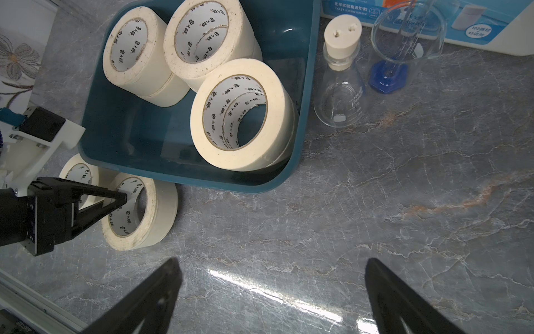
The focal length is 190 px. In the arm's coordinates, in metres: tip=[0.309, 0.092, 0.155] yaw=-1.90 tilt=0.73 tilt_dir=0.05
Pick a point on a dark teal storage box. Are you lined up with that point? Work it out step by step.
Dark teal storage box: pixel (136, 139)
Spot straight below the gripper: (309, 231)
Gap right in the picture ≈ -0.316 m
Gap up in the picture ≈ 0.140 m
Picture right, in the arm's axes = (cos(yaw), sin(yaw)) = (cos(-1.90), sin(-1.90)) = (-0.323, -0.946)
Picture up, in the arm's axes = (-sin(yaw), cos(yaw)) = (0.946, -0.323)
Move = gap right * picture right + gap up * picture up = -0.316 * (-0.323, -0.946) + 0.140 * (0.946, -0.323) = (0.235, 0.254) m
Goal = tip + move = (0.309, 0.092) + (0.235, 0.254) = (0.544, 0.346) m
Length of the move = sqrt(0.235^2 + 0.254^2) = 0.346 m
Lined up (within 0.02 m)? 0.346 >= 0.02, so no
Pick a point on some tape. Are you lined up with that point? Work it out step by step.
Tape: pixel (243, 85)
Spot straight below the gripper: (309, 231)
Gap right in the picture ≈ -0.065 m
Gap up in the picture ≈ 0.162 m
Picture right, in the arm's axes = (cos(yaw), sin(yaw)) = (cos(-1.90), sin(-1.90)) = (-0.323, -0.946)
Picture up, in the arm's axes = (-sin(yaw), cos(yaw)) = (0.946, -0.323)
Move = gap right * picture right + gap up * picture up = -0.065 * (-0.323, -0.946) + 0.162 * (0.946, -0.323) = (0.174, 0.009) m
Goal = tip + move = (0.309, 0.092) + (0.174, 0.009) = (0.483, 0.101) m
Length of the move = sqrt(0.174^2 + 0.009^2) = 0.174 m
Lined up (within 0.02 m)? 0.174 >= 0.02, so no
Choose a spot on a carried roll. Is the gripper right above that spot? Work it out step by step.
Carried roll: pixel (132, 234)
Spot straight below the gripper: (309, 231)
Gap right in the picture ≈ -0.241 m
Gap up in the picture ≈ -0.009 m
Picture right, in the arm's axes = (cos(yaw), sin(yaw)) = (cos(-1.90), sin(-1.90)) = (-0.323, -0.946)
Picture up, in the arm's axes = (-sin(yaw), cos(yaw)) = (0.946, -0.323)
Move = gap right * picture right + gap up * picture up = -0.241 * (-0.323, -0.946) + (-0.009) * (0.946, -0.323) = (0.069, 0.231) m
Goal = tip + move = (0.309, 0.092) + (0.069, 0.231) = (0.378, 0.323) m
Length of the move = sqrt(0.069^2 + 0.231^2) = 0.241 m
Lined up (within 0.02 m)? 0.241 >= 0.02, so no
